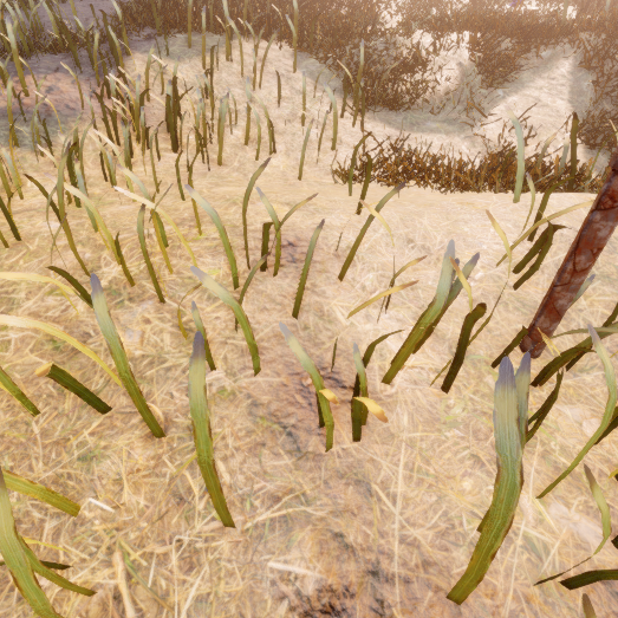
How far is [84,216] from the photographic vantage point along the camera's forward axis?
4.24 meters

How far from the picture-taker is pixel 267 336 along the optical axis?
263 centimetres

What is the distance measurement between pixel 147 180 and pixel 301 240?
353 centimetres

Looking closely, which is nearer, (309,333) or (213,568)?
(213,568)

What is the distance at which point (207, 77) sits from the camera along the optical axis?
686 cm

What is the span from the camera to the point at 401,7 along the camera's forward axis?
11.1 metres

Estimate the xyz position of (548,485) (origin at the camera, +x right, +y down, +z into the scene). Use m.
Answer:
(1.27, 0.94, 2.11)

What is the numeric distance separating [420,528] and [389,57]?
9.40m

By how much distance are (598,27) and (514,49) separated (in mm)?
2063

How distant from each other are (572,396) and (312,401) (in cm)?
190

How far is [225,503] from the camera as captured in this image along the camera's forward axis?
5.20 feet

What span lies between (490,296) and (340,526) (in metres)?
2.40

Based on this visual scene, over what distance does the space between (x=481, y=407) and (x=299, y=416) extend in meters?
1.19

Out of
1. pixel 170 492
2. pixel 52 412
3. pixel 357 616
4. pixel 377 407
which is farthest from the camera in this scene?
pixel 52 412

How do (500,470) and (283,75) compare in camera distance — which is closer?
(500,470)

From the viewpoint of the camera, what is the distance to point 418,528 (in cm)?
181

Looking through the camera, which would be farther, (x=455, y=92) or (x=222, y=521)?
(x=455, y=92)

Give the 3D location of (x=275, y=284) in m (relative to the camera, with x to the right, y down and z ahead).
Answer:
(-0.27, -0.20, 2.96)

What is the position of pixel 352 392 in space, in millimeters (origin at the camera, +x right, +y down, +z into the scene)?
(263, 521, 2378)

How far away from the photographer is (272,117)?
7.38 metres

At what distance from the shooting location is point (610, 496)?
2206mm

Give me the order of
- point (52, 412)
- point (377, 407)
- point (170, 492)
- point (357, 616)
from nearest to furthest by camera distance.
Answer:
1. point (377, 407)
2. point (357, 616)
3. point (170, 492)
4. point (52, 412)

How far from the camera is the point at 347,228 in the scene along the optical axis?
12.0 ft
